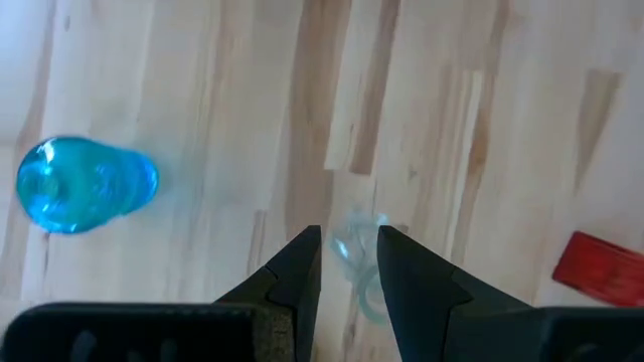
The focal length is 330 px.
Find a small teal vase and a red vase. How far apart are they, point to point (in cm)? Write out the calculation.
Small teal vase: at (87, 185), depth ~ 22.0 cm
Red vase: at (602, 266), depth ~ 26.8 cm
Gap across the image ~ 39.8 cm
Depth gap = 26.8 - 22.0 = 4.8 cm
Straight-line distance = sqrt(gap across the image**2 + depth gap**2) = sqrt(39.8**2 + 4.8**2) = 40.1 cm
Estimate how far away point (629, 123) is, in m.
0.302
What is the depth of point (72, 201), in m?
0.214
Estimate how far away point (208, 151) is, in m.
0.303
